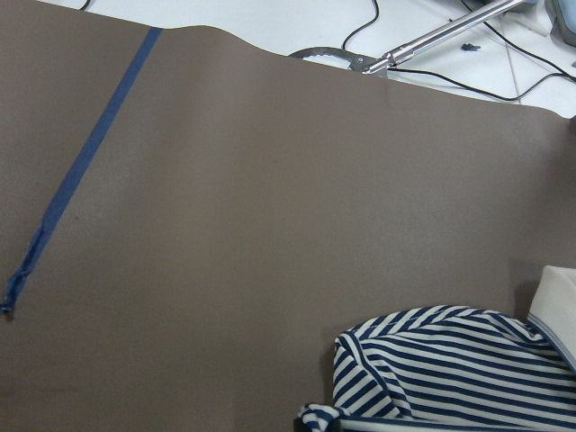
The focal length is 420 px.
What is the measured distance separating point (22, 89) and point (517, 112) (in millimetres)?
390

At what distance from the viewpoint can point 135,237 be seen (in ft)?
0.81

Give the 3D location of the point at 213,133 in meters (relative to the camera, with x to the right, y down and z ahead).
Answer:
(-0.053, -0.061, 0.299)

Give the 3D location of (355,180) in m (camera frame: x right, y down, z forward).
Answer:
(0.048, -0.027, 0.295)

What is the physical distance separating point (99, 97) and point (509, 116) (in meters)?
0.33

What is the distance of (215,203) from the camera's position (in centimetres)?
26.8

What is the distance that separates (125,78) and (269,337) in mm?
222

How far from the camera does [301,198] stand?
28.0 cm

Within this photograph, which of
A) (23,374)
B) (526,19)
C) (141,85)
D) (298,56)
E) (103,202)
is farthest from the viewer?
(526,19)

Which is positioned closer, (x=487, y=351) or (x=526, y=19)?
(x=487, y=351)

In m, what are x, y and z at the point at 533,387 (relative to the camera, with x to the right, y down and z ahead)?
(0.137, 0.094, 0.233)

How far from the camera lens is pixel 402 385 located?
221 millimetres

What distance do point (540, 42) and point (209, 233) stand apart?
63.0 centimetres

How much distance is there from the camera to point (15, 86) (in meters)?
0.30

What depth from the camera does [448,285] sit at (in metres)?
0.26

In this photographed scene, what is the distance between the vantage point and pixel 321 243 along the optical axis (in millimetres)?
264

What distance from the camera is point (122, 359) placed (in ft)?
0.69

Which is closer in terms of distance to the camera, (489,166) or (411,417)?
(411,417)

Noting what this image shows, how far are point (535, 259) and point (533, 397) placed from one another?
3.68 inches

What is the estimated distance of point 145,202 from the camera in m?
0.26

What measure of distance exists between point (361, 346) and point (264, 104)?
193mm

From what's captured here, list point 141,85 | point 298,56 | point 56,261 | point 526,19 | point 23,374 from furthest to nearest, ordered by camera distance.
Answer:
1. point 526,19
2. point 298,56
3. point 141,85
4. point 56,261
5. point 23,374

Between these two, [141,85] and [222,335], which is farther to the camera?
[141,85]
